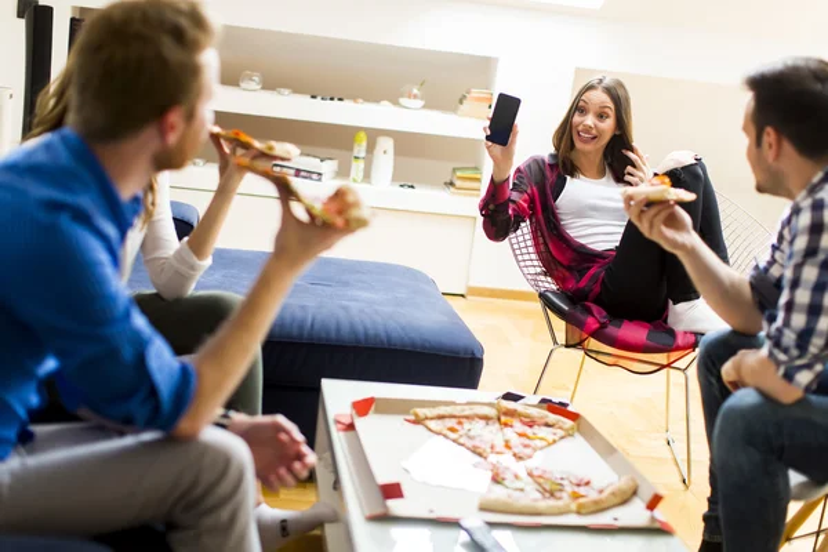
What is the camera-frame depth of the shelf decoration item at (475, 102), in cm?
420.7
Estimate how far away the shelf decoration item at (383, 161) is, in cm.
425.4
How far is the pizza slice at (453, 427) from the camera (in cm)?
166.5
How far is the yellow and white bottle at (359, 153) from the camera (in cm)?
426.6
